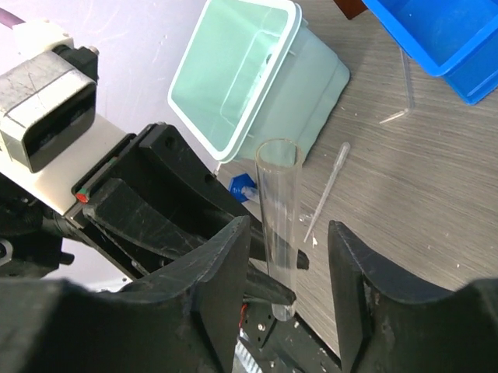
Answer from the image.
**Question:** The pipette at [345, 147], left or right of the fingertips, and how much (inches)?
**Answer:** 3 in right

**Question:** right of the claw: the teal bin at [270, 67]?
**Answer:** no

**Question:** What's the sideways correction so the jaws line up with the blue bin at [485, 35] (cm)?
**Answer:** 16 cm right

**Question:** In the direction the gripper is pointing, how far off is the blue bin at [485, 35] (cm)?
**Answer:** 19 cm

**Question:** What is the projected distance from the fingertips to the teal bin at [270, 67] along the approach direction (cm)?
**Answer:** 27 cm

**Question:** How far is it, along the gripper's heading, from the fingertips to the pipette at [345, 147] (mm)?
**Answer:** 256 mm

